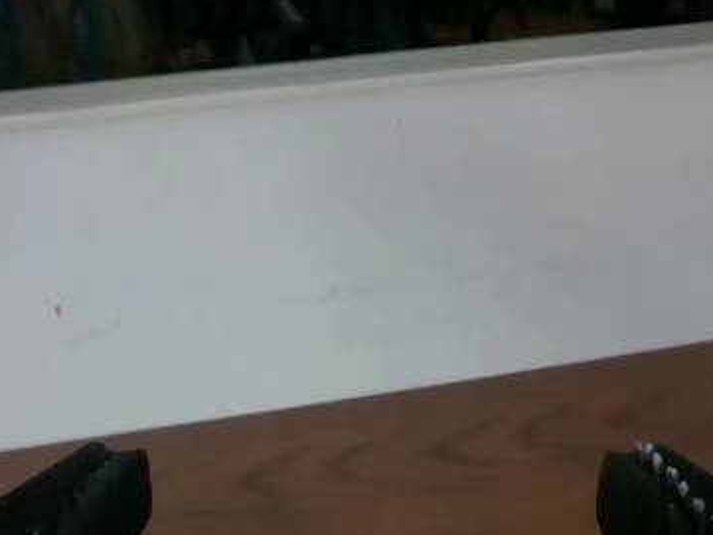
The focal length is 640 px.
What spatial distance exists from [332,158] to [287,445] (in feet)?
1.016

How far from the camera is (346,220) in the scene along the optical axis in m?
0.640

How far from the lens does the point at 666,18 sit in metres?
0.647

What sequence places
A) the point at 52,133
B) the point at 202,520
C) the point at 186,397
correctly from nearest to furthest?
the point at 52,133, the point at 202,520, the point at 186,397

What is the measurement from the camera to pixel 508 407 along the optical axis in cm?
71.5

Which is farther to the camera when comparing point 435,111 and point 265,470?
point 265,470

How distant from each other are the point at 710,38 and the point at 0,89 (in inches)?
26.56

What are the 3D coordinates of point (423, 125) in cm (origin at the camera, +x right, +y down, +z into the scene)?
(6.4, -13.5, 60.4)

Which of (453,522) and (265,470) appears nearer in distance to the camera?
(453,522)

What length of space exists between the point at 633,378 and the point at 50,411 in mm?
653

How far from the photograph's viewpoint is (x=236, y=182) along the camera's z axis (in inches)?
23.97

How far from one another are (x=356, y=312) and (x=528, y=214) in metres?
0.210

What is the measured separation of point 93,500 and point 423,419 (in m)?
0.647

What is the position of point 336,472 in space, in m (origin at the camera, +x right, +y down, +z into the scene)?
(-0.019, 0.207, 0.654)

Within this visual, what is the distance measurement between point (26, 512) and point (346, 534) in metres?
0.559

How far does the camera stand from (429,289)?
691 mm

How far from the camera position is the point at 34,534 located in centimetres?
7.5

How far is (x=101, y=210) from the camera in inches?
23.83

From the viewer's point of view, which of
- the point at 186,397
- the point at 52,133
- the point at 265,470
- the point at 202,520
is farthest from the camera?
the point at 186,397

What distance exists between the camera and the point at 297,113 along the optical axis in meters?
0.585

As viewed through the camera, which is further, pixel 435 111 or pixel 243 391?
pixel 243 391

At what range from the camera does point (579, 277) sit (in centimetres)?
71.1

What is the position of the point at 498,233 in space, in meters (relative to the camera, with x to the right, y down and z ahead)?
(0.150, -0.036, 0.671)
